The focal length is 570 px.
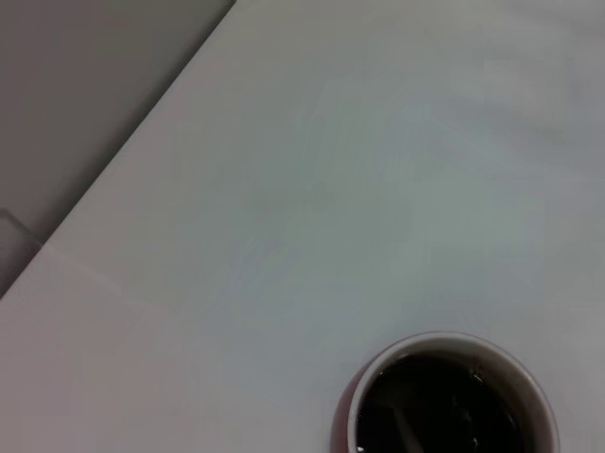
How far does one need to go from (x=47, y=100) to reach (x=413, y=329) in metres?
0.243

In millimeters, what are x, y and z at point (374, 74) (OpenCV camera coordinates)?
(55, -110, 407)

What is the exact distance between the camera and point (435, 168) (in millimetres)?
371

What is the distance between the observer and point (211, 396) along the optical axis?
0.317 metres

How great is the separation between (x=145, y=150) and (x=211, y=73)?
7.7 cm

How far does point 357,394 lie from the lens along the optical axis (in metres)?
0.225

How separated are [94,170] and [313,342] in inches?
7.54

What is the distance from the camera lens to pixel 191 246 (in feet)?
1.174

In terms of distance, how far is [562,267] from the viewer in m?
0.336

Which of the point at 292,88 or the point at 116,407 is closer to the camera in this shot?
the point at 116,407

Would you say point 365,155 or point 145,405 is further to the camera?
point 365,155

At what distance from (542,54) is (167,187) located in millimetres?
274

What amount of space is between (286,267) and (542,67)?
227 millimetres

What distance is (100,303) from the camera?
1.134 ft

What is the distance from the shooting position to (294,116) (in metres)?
0.396

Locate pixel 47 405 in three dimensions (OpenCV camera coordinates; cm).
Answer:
(-13.7, 9.8, 32.2)

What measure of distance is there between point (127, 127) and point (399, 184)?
0.192 metres

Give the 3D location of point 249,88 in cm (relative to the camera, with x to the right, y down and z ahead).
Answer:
(-3.3, -10.0, 40.9)

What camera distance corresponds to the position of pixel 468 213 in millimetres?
355

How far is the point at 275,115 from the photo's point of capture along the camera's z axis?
39.7 cm

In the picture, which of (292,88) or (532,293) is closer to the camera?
(532,293)
